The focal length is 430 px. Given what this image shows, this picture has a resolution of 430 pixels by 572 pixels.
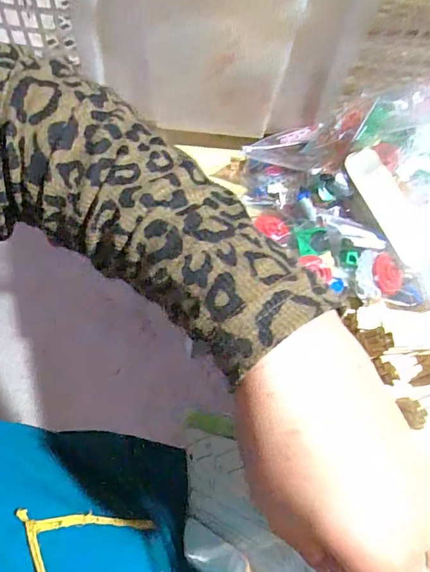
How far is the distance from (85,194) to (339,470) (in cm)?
16.2

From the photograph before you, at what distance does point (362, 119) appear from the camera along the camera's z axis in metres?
0.352

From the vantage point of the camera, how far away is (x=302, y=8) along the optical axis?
1.188ft

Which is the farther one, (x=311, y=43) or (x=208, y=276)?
(x=311, y=43)

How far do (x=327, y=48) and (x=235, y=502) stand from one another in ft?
1.275

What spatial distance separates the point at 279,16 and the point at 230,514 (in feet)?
1.323

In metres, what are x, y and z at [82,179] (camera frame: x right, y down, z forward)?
(-0.062, -0.049, 0.203)

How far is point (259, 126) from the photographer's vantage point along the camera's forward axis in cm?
46.0

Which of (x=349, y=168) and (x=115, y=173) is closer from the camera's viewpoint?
(x=115, y=173)

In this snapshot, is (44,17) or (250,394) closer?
(250,394)

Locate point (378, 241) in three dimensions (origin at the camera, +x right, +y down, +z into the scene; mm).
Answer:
(129, -34, 352)

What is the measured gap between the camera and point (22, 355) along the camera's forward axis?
1.220m

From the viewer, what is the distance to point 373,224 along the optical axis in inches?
14.30

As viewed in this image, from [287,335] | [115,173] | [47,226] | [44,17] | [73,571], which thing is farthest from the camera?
[44,17]

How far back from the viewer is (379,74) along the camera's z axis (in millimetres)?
408

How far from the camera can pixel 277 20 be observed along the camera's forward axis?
36.7cm

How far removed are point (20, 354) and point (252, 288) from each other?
1.218m

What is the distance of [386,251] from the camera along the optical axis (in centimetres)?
35.1

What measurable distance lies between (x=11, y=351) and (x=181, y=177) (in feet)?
3.896

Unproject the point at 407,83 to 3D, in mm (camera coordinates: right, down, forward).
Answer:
(174, -182, 413)

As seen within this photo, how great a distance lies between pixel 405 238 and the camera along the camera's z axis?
363 mm

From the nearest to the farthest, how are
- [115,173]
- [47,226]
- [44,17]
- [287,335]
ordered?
[287,335], [115,173], [47,226], [44,17]

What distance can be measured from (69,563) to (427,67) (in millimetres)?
518
